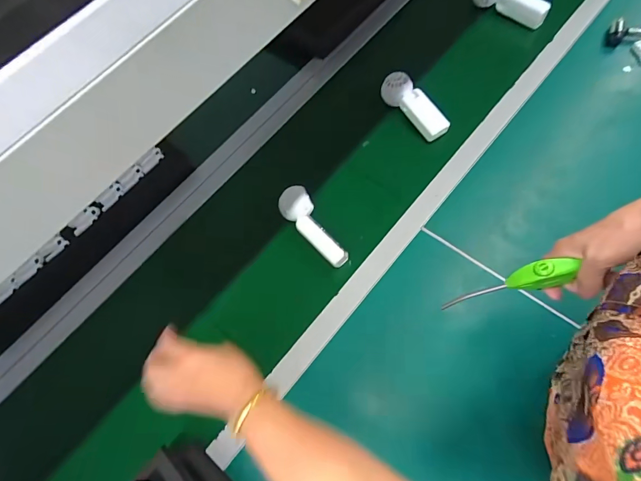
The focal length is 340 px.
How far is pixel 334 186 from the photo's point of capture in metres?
0.672

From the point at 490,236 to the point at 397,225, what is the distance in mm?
161

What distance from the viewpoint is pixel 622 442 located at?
5.78 inches

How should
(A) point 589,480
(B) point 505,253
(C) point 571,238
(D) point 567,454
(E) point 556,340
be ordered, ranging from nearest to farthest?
1. (A) point 589,480
2. (D) point 567,454
3. (C) point 571,238
4. (E) point 556,340
5. (B) point 505,253

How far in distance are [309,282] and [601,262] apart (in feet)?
1.354

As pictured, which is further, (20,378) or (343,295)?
(20,378)

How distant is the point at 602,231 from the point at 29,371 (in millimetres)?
945

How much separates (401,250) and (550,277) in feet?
0.844

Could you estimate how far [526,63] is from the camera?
72.0cm

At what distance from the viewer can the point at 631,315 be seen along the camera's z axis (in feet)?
0.661

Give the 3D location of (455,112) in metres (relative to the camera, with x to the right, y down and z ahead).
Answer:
(0.268, -0.254, 0.677)

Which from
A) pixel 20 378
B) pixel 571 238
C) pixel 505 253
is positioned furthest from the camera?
pixel 20 378

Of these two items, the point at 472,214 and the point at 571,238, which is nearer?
the point at 571,238

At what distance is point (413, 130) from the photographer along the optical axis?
701 mm

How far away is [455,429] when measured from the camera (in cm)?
50.5

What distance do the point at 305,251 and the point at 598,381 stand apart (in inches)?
18.52

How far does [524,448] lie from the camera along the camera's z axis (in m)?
0.464

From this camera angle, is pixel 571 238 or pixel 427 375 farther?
pixel 427 375

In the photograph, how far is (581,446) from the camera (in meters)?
0.178

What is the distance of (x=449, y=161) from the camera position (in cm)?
65.1

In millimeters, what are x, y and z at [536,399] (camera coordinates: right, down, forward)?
(315, 233, 493)

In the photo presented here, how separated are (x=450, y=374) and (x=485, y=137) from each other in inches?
17.57

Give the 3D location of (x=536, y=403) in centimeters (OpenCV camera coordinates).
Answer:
(31.4, 23.8, 49.0)
